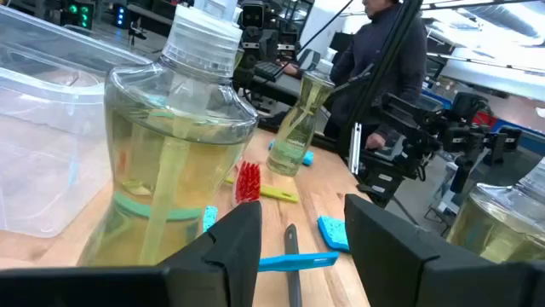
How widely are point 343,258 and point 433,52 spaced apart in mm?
5716

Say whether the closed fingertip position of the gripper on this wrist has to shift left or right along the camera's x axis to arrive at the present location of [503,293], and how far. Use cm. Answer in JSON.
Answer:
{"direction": "right", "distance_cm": 2.3}

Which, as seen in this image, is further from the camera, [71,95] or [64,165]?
[64,165]

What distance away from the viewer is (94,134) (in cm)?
24.5

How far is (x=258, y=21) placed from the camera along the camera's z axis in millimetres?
551

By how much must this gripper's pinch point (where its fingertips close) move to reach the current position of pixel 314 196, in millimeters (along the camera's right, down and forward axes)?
(65, 56, 408)

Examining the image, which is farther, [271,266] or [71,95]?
[271,266]

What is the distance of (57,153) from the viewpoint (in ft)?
0.772

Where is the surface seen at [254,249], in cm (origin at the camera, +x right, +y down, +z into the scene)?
(-0.6, 2.9, 8.7)

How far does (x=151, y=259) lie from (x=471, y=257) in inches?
4.64

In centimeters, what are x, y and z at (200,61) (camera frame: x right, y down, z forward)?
(-2.7, -3.4, 10.0)

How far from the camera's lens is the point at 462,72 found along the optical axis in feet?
16.170

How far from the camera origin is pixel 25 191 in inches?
9.81

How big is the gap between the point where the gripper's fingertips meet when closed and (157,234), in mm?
63

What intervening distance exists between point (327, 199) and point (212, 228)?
1.541ft

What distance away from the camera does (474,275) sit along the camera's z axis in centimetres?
4.4

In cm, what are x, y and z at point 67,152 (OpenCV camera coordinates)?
(-17.8, -0.4, 23.5)

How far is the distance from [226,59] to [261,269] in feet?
0.742

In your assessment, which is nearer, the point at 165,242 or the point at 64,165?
the point at 165,242

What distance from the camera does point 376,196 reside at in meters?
0.653

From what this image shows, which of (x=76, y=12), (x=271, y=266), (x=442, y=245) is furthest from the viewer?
(x=76, y=12)

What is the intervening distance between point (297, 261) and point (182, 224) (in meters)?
0.185

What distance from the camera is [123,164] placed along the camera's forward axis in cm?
10.3

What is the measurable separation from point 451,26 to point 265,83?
16.937 ft

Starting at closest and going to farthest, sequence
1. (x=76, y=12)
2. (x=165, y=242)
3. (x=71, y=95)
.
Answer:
(x=165, y=242)
(x=71, y=95)
(x=76, y=12)

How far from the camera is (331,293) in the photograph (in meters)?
0.315

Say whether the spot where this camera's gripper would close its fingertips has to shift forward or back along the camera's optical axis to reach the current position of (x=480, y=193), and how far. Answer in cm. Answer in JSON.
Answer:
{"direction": "forward", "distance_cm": 6.1}
